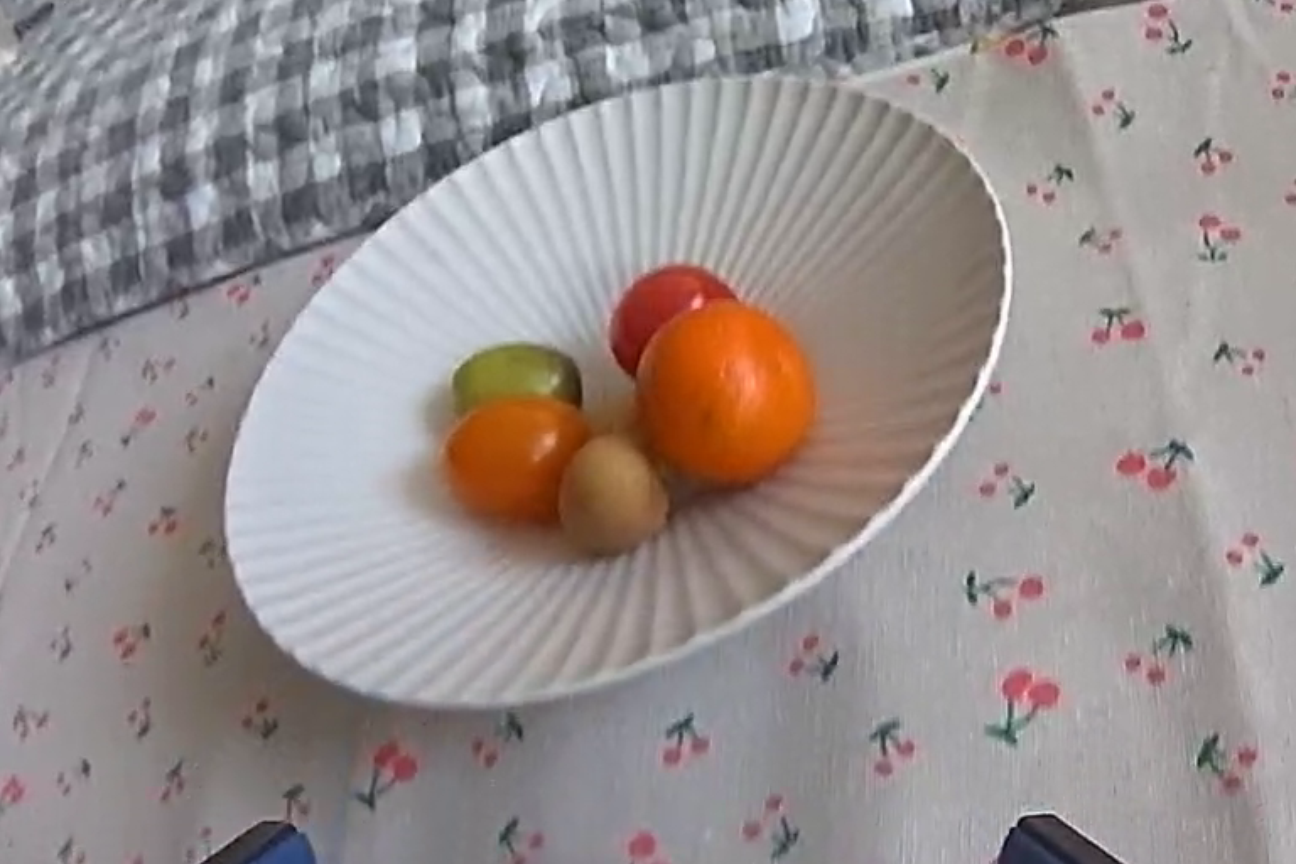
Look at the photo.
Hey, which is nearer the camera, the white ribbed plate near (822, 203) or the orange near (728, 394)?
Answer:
the orange
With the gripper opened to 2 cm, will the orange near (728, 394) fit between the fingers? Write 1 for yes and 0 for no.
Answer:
0
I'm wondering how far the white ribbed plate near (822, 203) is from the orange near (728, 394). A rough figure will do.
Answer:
3 in
